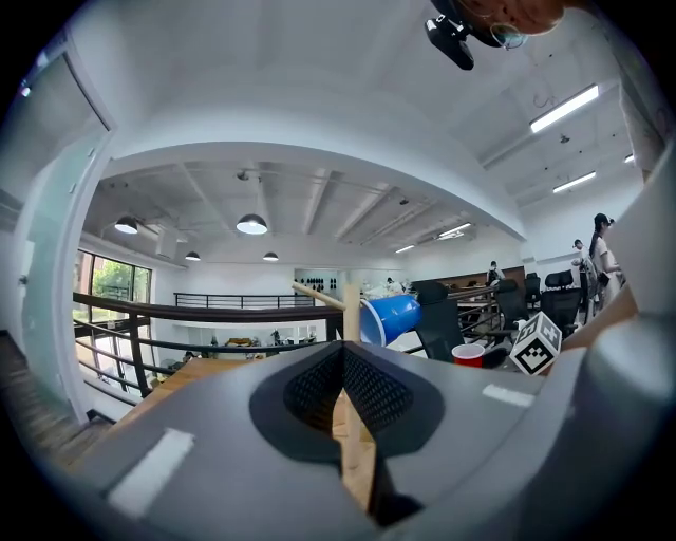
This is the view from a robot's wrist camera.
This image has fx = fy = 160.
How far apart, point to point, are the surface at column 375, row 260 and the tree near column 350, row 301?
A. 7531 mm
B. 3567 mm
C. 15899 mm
A
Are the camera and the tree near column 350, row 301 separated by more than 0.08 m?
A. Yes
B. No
A
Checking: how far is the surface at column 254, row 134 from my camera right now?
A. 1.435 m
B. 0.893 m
B
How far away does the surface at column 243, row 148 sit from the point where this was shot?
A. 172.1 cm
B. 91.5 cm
B
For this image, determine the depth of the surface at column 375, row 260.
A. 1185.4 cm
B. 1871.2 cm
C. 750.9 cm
C
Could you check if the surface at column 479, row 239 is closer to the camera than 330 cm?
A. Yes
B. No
B
